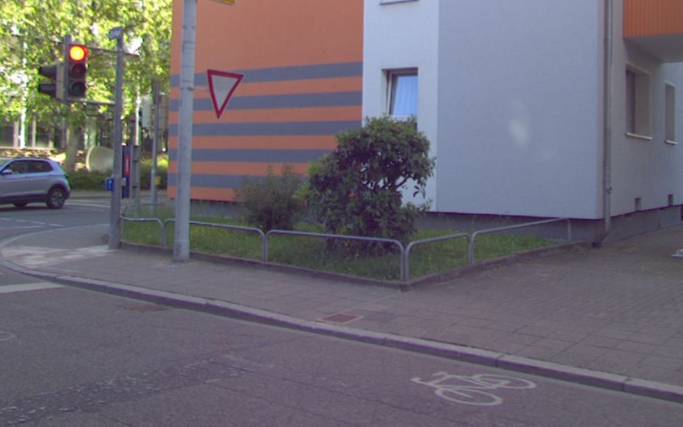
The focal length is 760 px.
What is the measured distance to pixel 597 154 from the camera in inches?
482

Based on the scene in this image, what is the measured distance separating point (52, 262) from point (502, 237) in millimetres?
6833

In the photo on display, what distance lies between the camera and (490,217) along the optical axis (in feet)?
44.2

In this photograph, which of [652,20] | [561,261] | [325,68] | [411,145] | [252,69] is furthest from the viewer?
[252,69]

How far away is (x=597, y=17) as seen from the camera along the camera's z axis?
39.8 feet

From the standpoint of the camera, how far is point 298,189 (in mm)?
12610

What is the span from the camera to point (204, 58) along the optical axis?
1710 cm

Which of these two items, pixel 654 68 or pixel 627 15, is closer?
pixel 627 15

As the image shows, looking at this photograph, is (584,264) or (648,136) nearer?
(584,264)

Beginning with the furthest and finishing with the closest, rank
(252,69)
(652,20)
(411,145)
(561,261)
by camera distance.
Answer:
(252,69)
(652,20)
(561,261)
(411,145)

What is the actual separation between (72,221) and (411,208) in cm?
1284

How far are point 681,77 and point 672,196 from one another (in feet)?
9.99

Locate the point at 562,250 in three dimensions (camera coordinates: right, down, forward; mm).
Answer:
(3441, 556, 11820)

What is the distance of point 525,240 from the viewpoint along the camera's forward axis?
11.5m

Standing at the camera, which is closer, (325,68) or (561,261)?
(561,261)

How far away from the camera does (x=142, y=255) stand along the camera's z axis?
11.8 metres

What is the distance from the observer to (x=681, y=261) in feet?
36.3

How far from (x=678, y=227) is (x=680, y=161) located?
5.35 ft

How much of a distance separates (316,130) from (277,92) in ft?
4.25

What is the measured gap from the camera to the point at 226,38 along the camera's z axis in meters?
16.7

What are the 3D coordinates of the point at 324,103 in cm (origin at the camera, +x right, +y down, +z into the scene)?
(-33, -217, 1523)

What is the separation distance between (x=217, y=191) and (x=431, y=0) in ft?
21.0

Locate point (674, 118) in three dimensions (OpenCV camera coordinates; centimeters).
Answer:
(795, -220, 1776)
